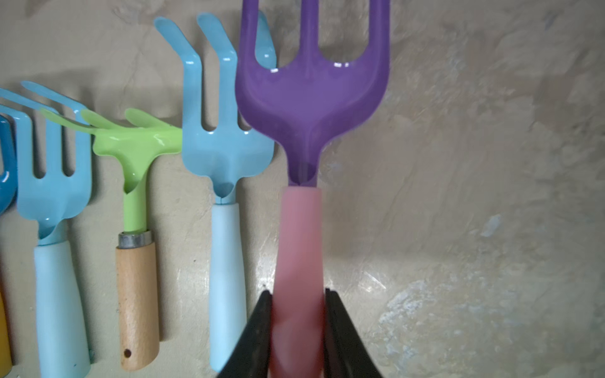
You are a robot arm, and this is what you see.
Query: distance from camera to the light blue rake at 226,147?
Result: about 5.8 in
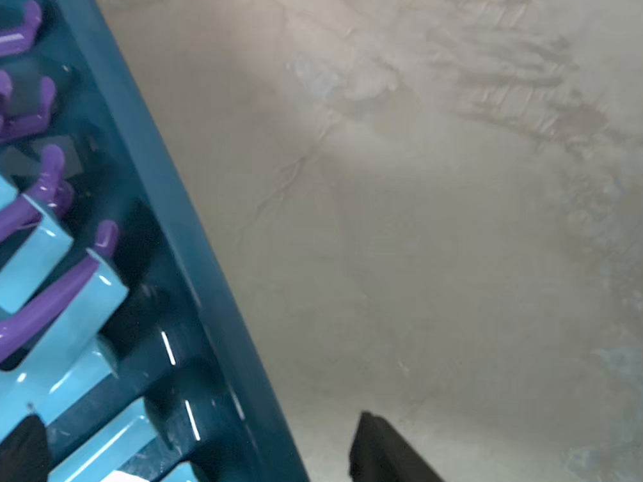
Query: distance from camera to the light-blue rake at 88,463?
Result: about 5.2 in
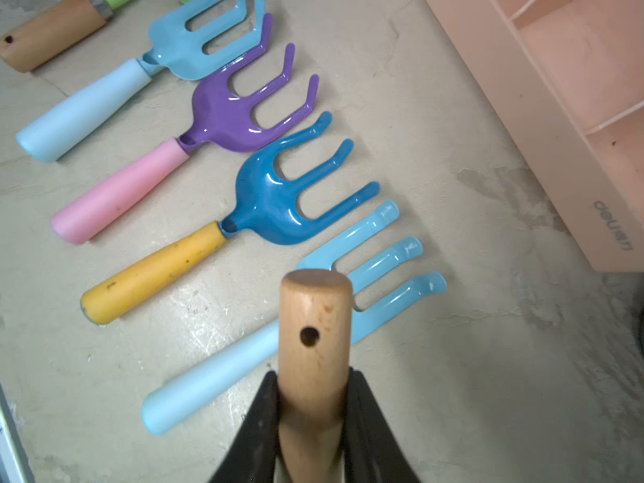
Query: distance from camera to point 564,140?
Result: about 6.9 in
